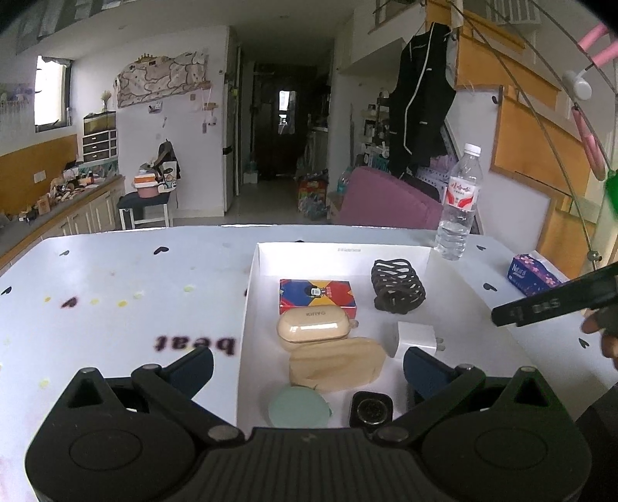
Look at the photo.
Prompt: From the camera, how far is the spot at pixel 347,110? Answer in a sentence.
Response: The camera is 2.23m from the spot at pixel 347,110.

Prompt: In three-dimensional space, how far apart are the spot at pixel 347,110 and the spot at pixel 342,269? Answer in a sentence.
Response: My estimate is 2.38m.

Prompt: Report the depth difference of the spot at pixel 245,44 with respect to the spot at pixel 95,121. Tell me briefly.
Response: 0.58m, approximately.

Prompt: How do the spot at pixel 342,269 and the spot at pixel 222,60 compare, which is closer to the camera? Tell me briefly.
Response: Should be the spot at pixel 342,269.

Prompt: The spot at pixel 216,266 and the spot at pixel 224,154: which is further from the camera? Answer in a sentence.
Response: The spot at pixel 224,154, it's more distant.

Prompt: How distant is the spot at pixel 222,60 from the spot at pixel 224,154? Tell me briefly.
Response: ~0.92m

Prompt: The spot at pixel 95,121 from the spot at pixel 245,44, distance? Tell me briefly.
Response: Around 1.84m, point to point.

